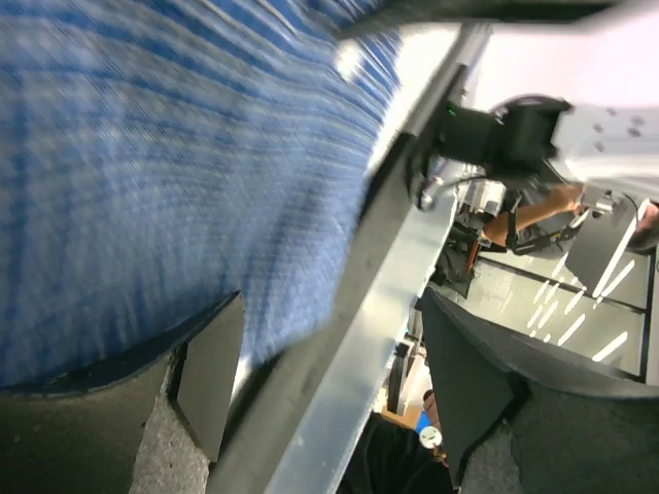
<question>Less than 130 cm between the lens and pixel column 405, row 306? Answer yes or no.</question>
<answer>yes</answer>
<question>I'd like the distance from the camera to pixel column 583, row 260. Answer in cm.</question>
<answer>107.6</answer>
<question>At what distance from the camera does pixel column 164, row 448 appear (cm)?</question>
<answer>8.0</answer>
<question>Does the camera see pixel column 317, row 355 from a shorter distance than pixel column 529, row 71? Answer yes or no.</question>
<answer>yes</answer>
